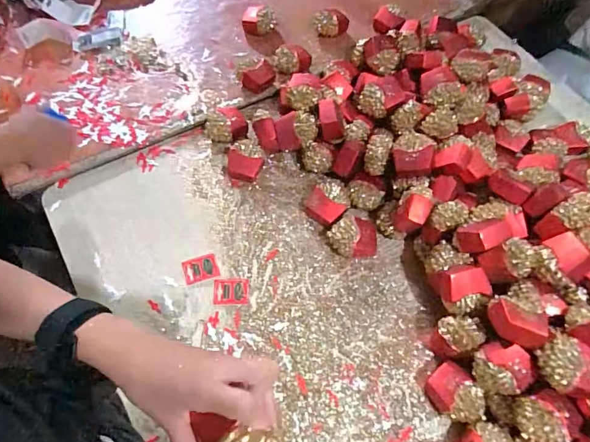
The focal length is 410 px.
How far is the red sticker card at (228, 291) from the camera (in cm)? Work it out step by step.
Endpoints: (213, 291), (248, 291)
Physical size ≈ 6.0 cm
Size in pixels = 248 − 213 = 35 px
Depth = focal length × physical size / size in pixels = 410 × 6.0 / 35 = 70.3 cm
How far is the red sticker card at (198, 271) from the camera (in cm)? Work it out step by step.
Endpoints: (183, 275), (218, 265)
Physical size ≈ 6.2 cm
Size in pixels = √((218 − 183)² + (275 − 265)²) = 36 px
Depth = focal length × physical size / size in pixels = 410 × 6.2 / 36 = 70.6 cm
